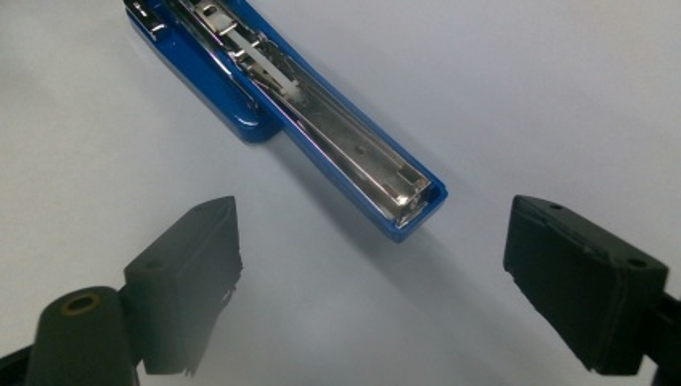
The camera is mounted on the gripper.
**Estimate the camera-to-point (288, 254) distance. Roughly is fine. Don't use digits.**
Fourteen centimetres

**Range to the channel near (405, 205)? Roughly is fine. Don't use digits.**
Eleven centimetres

